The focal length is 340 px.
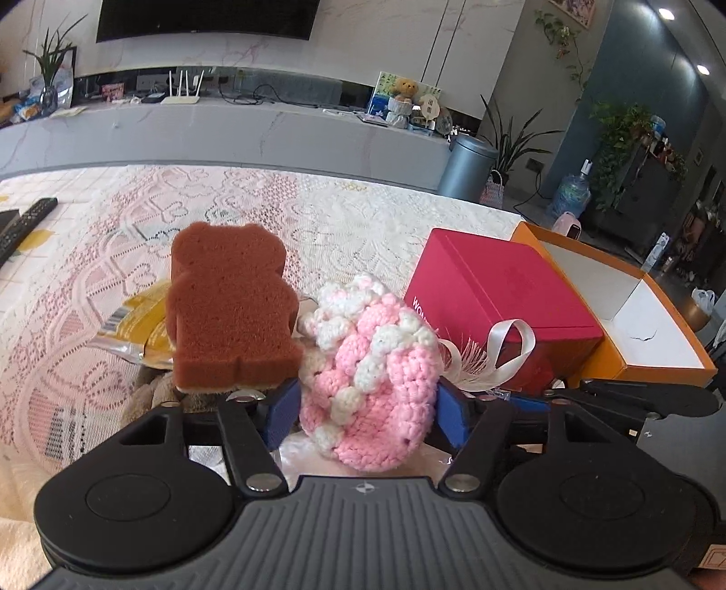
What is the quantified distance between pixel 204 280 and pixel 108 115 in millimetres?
1783

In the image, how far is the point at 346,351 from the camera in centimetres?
14.7

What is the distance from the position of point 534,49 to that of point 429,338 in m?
2.416

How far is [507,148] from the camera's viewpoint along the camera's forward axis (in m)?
1.835

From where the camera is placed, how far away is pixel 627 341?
43.0 cm

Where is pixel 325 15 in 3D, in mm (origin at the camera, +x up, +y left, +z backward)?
(1495, 205, -1275)

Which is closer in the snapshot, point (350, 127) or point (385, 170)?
point (350, 127)

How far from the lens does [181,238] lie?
19.4 centimetres

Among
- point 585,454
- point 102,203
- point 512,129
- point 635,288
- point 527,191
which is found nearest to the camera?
point 585,454

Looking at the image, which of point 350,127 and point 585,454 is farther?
point 350,127

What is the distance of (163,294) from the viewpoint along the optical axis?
23.8 cm

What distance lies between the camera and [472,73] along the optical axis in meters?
1.630

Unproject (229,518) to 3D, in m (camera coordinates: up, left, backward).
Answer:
(-0.039, 0.024, -0.049)

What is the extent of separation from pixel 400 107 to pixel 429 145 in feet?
0.894

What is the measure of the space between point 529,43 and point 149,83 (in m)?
2.291

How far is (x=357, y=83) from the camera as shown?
5.244ft

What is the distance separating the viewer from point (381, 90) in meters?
1.628

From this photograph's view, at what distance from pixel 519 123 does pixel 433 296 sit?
228.4 cm

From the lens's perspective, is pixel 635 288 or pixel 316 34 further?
pixel 316 34

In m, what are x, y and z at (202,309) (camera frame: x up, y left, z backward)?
(-0.003, 0.081, -0.157)

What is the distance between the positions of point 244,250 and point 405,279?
23.2 centimetres

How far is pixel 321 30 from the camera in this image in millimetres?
1337

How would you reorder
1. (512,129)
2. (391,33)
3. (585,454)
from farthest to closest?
(512,129) > (391,33) > (585,454)
